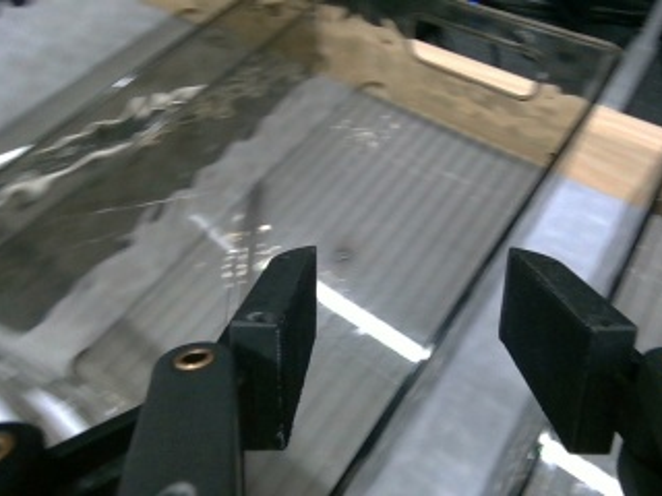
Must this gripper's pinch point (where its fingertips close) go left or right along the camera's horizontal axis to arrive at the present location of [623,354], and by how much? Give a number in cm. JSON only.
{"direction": "right", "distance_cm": 2.7}

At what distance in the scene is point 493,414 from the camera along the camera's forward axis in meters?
0.192

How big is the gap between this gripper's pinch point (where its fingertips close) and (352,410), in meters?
0.105

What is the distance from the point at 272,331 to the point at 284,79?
10.17 inches

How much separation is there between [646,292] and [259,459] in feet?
0.652

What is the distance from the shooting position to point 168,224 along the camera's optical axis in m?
0.265

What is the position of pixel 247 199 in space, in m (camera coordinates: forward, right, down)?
(0.268, -0.048, -0.028)

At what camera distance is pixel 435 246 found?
0.752 feet

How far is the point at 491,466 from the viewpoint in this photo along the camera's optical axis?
18.2cm

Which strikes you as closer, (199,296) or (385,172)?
(199,296)

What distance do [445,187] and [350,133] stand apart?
0.074 meters

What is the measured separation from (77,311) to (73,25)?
9.62 inches

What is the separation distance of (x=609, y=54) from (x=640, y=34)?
4.444ft

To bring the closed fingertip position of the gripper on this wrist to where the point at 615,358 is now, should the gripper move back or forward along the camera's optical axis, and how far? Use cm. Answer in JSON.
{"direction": "back", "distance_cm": 4.6}

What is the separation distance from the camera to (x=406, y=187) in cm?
25.4

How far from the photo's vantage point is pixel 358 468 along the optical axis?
0.182 m

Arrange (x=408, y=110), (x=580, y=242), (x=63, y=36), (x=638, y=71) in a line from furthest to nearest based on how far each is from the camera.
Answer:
(x=638, y=71) > (x=63, y=36) > (x=408, y=110) > (x=580, y=242)

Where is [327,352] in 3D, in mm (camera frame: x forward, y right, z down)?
(210, -1, 49)

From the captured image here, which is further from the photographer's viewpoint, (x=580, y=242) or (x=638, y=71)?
(x=638, y=71)

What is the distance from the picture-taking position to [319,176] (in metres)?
0.269

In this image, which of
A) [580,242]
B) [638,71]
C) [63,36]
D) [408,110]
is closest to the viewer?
[580,242]

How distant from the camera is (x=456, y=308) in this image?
8.26 inches

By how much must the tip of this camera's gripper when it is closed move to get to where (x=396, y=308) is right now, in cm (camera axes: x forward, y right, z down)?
(10.4, 1.4, 2.3)

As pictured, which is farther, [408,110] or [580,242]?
[408,110]

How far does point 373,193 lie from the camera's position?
25.6 centimetres

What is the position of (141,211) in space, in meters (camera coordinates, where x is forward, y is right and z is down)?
(0.258, -0.104, -0.020)

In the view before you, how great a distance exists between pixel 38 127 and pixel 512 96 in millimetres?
315
